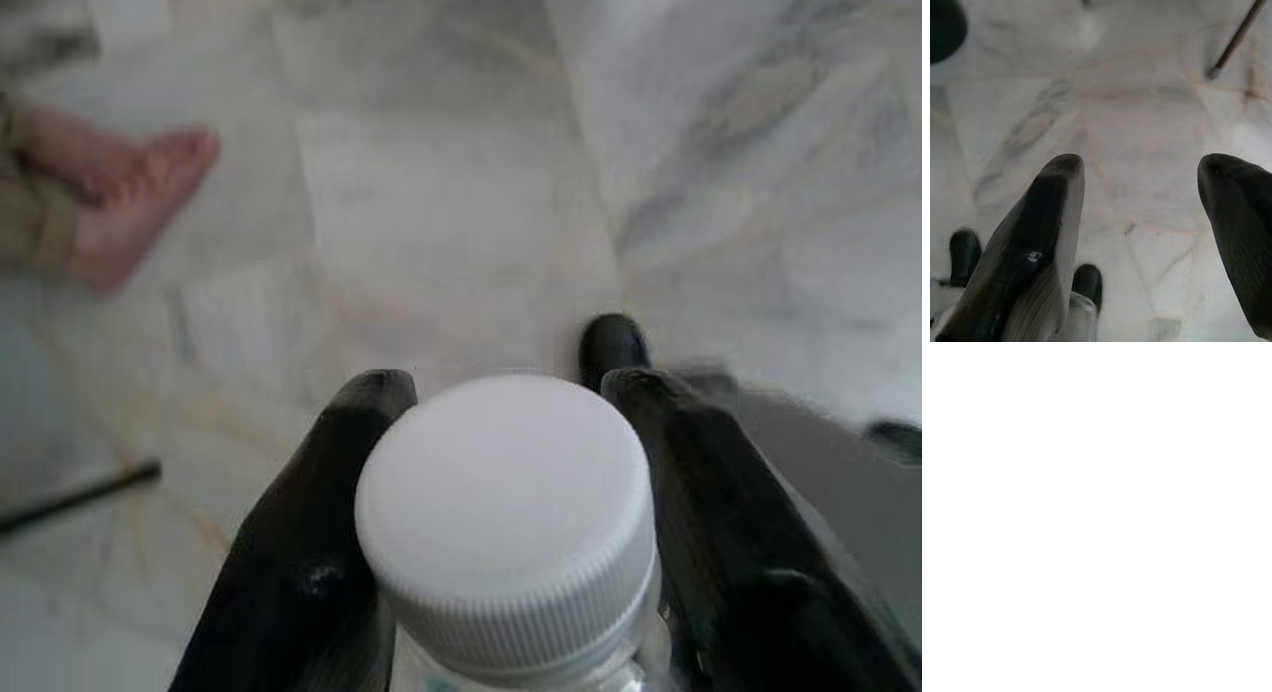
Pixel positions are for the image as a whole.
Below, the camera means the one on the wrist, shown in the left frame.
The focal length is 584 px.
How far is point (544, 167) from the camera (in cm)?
64.3
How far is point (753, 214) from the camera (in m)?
0.612
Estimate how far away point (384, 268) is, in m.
0.664
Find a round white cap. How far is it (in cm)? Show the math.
Location: (504, 508)
Edge pixels: (358, 534), (655, 534)
Span in the image = 655 - 358 = 297 px
Physical span ~ 3.1 cm
Depth = focal length * physical span / span in the image = 584 * 3.1 / 297 = 6.1 cm
